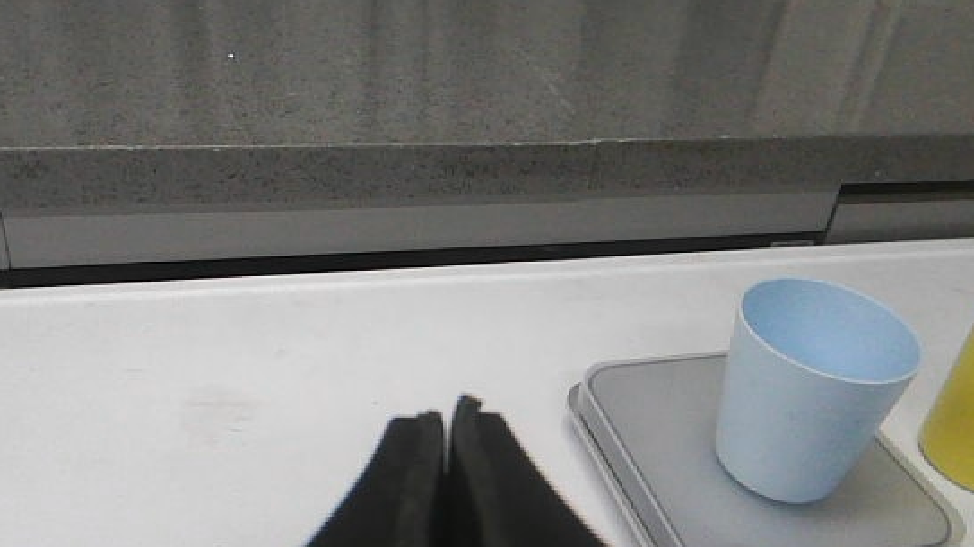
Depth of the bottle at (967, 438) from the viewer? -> roughly 457 mm
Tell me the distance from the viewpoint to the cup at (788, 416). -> roughly 373 mm
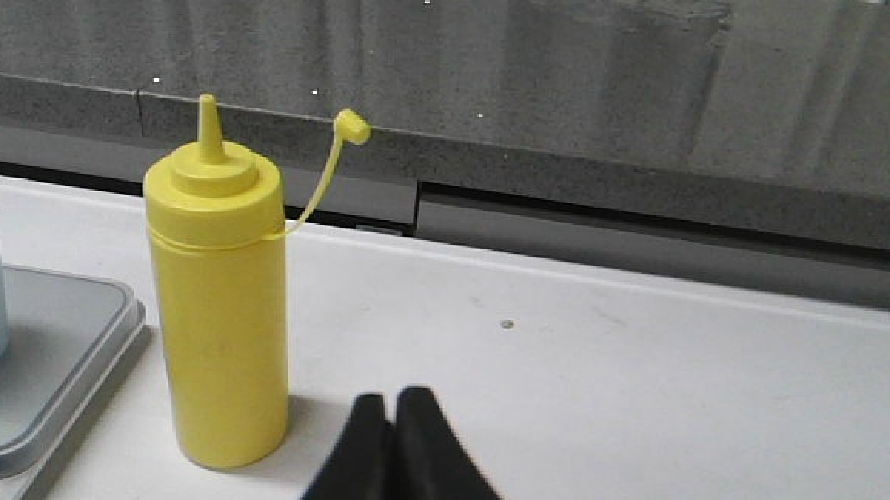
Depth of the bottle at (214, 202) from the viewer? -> roughly 326 mm
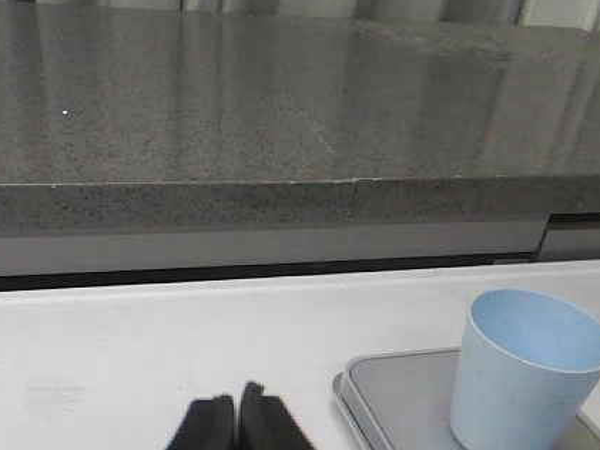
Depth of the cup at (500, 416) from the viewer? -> roughly 383 mm
